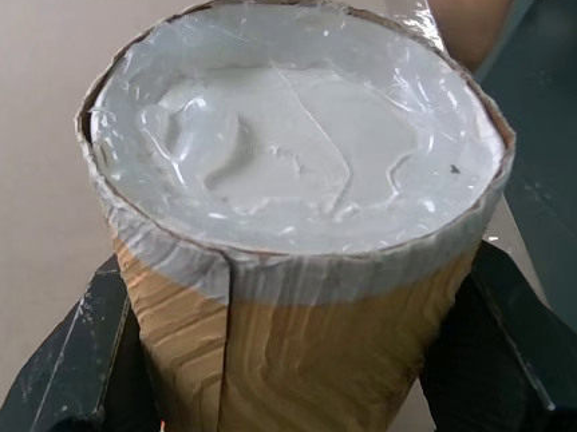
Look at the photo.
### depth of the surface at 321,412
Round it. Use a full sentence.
From where the picture was taken, the surface at 321,412 is about 6 centimetres away.

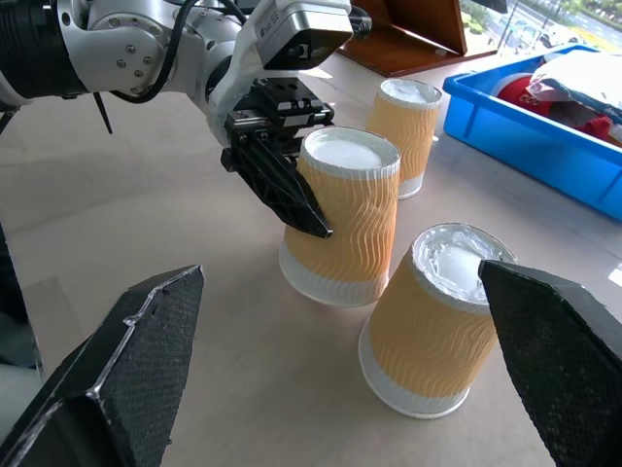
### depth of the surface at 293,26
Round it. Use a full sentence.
From where the picture was taken, the surface at 293,26 is about 19 centimetres away.

